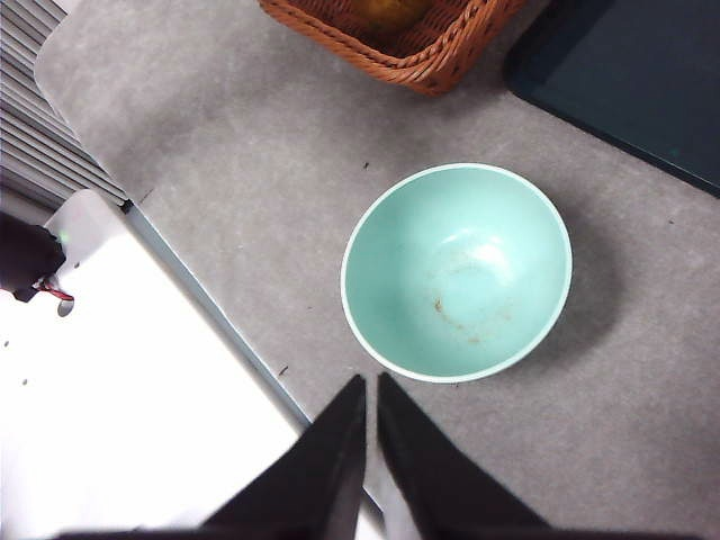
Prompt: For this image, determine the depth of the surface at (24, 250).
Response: 42.9 cm.

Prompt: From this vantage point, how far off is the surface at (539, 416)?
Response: 27.2 cm.

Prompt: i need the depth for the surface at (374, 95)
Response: 39.3 cm.

